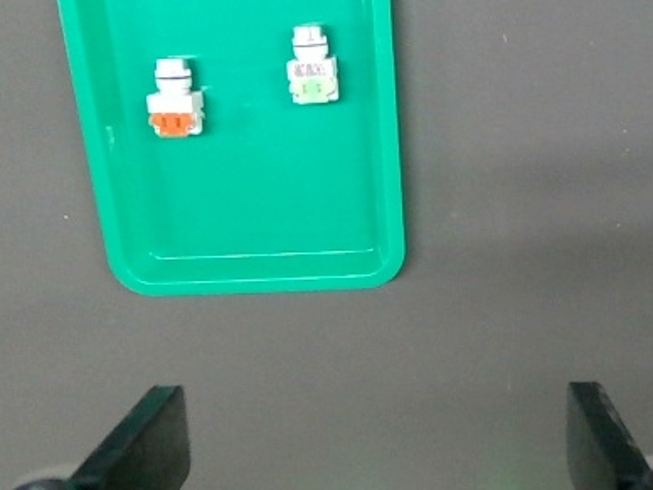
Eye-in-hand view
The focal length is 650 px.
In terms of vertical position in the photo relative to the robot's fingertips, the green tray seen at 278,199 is further up.
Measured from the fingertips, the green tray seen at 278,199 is 44.0 cm away.
